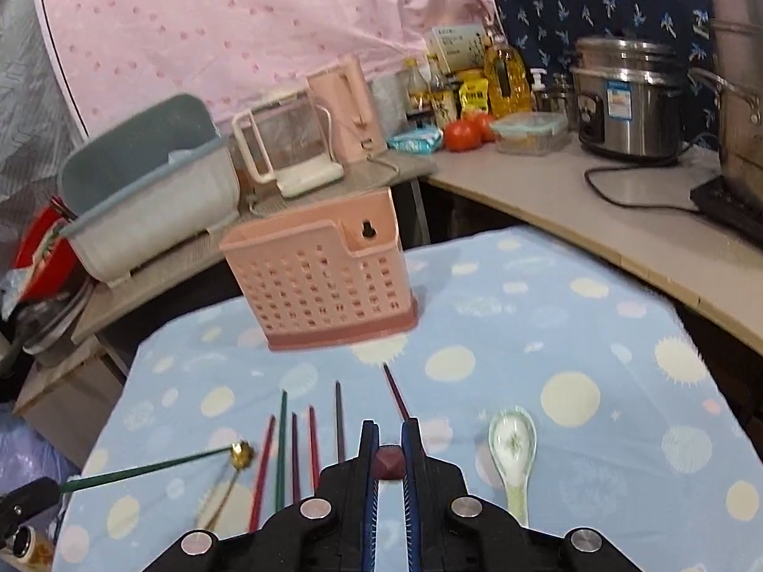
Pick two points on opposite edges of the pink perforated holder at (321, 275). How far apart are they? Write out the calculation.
Physical span: about 16.0 cm
Edge pixels: (302, 208), (334, 344)
Span in the image = sqrt((334 - 302)^2 + (344 - 208)^2) = 140 px
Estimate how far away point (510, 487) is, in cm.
26.0
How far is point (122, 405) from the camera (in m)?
0.450
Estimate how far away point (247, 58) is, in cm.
73.7
